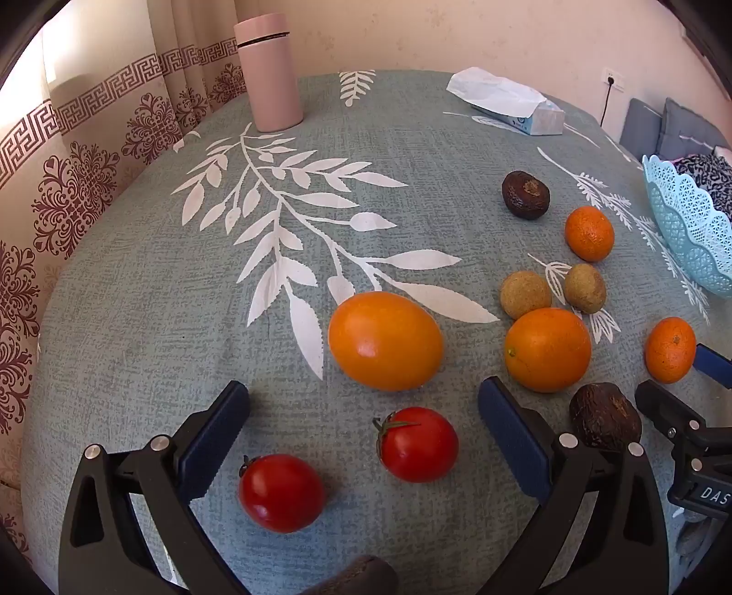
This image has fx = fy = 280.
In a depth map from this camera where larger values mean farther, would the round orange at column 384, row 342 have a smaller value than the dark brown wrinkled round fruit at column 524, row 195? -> yes
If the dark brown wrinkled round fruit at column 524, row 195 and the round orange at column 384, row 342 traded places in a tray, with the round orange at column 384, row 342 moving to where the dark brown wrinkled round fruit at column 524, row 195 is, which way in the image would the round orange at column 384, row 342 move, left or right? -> right
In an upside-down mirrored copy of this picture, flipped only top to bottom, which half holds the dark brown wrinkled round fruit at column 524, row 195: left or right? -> right
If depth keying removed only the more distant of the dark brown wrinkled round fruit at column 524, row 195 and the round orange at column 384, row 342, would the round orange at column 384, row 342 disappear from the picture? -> no
